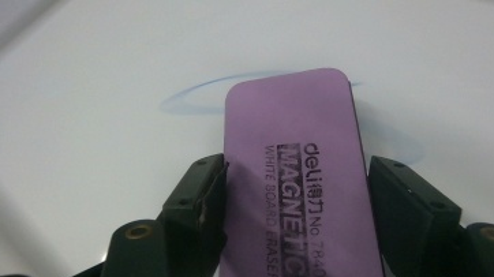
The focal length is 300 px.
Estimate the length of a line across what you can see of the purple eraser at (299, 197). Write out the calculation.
True size ≈ 4.1 cm
Edge pixels: (228, 197), (369, 197)
Apparent size = 369 − 228 = 141 px
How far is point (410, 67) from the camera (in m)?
0.145
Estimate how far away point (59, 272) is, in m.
0.136
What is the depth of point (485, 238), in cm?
6.2
